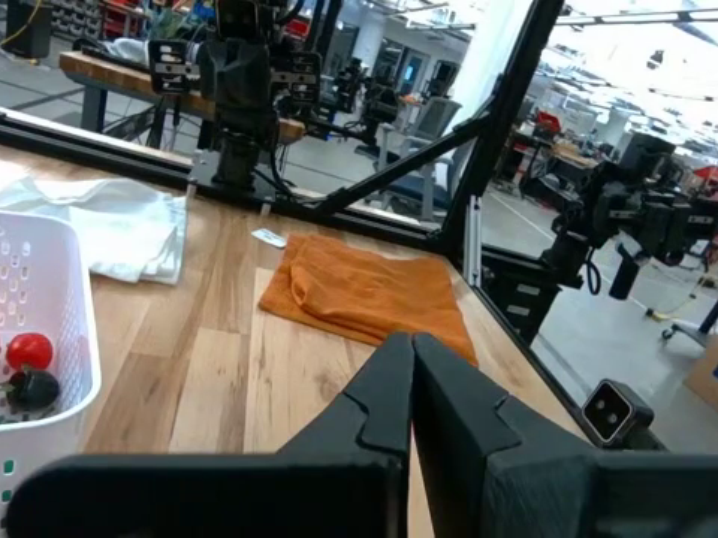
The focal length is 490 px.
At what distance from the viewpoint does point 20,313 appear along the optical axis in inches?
12.94

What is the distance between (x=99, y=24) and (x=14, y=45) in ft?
2.891

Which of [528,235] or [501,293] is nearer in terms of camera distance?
[501,293]

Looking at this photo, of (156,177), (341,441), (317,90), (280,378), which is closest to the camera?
(341,441)

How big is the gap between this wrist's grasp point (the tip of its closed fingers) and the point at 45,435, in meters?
0.152

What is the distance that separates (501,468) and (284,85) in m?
0.556

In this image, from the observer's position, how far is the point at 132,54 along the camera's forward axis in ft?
5.742

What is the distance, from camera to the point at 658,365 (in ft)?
9.870

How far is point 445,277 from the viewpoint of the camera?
67.6 centimetres

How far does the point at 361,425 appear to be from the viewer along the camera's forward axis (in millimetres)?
64

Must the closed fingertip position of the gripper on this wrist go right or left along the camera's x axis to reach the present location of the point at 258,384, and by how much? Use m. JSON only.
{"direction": "left", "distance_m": 0.090}

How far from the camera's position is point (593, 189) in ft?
2.632

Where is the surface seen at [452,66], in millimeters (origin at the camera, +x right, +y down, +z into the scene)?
(794, -1718, 4087)

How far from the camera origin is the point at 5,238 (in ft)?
1.012

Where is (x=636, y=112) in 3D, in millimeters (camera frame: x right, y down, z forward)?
(2571, -1448, 4388)

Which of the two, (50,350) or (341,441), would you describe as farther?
(50,350)

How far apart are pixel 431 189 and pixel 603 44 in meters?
2.871

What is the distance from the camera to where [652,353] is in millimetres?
3167

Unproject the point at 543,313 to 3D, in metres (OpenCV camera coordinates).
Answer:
(0.350, 0.084, 0.906)

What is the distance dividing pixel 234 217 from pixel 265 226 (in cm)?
4.4

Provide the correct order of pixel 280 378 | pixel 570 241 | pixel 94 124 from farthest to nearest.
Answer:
pixel 94 124
pixel 570 241
pixel 280 378

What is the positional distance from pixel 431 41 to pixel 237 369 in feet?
14.094

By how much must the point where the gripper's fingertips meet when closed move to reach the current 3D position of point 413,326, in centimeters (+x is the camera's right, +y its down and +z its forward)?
(4.4, 4.0, 39.6)

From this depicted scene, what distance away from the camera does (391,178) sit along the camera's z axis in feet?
2.465

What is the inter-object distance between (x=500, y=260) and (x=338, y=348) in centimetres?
49.8

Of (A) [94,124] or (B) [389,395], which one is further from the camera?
(A) [94,124]

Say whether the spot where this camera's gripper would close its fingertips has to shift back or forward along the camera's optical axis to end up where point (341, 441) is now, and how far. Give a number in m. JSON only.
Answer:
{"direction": "back", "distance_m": 0.049}
